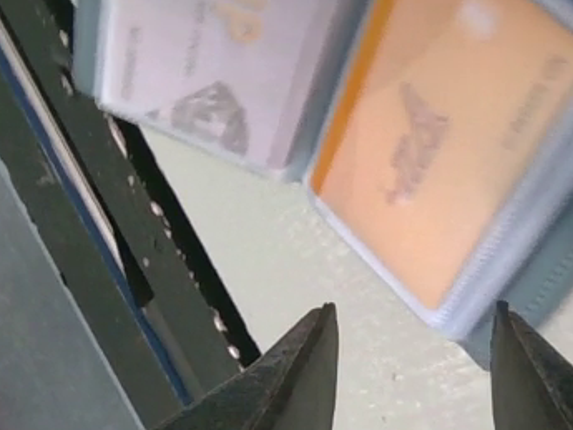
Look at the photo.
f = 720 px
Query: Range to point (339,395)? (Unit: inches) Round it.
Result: Around 10 inches.
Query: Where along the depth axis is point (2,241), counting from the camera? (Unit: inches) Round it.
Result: Maybe 18 inches.
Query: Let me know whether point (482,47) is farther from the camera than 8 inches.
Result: No
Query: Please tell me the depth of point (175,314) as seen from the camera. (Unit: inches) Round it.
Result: Somewhere near 13 inches.
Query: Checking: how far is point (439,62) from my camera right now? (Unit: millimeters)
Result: Depth: 163 millimeters.
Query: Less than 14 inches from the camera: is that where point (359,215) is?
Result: Yes
